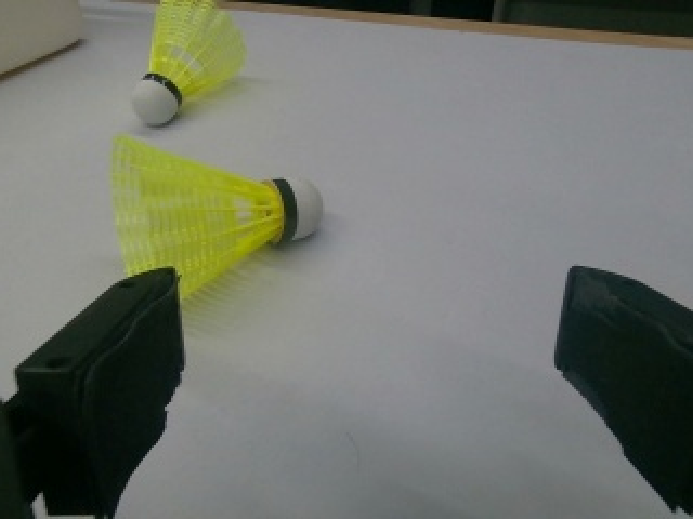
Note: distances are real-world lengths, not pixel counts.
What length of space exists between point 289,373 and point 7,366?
9.9cm

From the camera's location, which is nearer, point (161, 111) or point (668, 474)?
point (668, 474)

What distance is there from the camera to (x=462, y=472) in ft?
0.422

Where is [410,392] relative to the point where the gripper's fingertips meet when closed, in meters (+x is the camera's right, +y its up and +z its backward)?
(0.015, -0.035, -0.034)

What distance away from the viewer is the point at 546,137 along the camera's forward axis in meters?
0.262

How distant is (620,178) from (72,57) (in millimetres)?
414

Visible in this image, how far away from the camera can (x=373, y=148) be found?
0.846 ft

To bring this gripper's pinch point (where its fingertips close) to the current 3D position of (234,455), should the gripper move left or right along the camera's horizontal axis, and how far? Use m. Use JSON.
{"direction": "left", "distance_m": 0.036}

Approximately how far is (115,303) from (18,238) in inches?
6.81

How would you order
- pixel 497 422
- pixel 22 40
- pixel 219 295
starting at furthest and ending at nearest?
pixel 22 40 > pixel 219 295 > pixel 497 422

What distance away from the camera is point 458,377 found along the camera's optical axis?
151 millimetres

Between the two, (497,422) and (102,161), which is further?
(102,161)

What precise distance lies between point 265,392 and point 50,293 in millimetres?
103

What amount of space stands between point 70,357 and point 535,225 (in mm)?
189

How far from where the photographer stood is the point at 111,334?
0.224 ft

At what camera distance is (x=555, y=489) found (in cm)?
12.5

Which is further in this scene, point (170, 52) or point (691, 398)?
point (170, 52)

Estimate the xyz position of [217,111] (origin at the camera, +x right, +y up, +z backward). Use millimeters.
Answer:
(-82, 95, -297)

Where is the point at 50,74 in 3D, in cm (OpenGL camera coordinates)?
(-23.0, 14.4, -35.5)

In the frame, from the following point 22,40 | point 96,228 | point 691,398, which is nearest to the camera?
point 691,398

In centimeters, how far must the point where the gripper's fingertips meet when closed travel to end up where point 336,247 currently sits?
8.6

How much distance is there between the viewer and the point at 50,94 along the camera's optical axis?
1.083ft

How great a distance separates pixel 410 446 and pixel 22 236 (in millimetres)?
194

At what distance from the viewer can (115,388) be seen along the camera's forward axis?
67 millimetres

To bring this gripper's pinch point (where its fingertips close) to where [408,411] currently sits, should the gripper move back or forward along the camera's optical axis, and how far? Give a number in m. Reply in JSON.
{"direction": "forward", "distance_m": 0.030}

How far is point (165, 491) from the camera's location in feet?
0.412

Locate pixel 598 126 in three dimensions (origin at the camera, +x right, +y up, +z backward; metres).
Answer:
(0.142, 0.075, -0.270)
